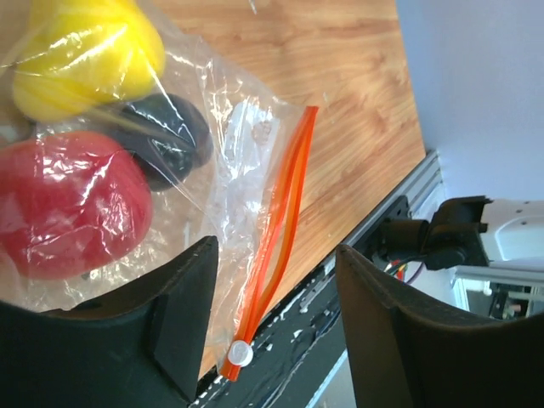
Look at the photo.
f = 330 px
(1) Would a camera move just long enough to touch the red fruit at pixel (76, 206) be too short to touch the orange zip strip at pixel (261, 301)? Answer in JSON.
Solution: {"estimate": "yes"}
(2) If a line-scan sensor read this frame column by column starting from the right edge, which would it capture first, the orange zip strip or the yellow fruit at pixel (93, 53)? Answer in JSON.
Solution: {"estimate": "the orange zip strip"}
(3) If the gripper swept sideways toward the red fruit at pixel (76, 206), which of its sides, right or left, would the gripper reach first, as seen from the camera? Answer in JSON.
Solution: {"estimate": "right"}
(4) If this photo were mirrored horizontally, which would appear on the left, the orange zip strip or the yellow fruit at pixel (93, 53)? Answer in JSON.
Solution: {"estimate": "the orange zip strip"}
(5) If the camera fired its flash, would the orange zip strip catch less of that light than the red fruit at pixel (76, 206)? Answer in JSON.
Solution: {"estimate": "yes"}
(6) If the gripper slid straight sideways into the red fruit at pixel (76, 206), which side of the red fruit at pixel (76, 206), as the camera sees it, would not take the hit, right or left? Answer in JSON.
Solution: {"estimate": "left"}
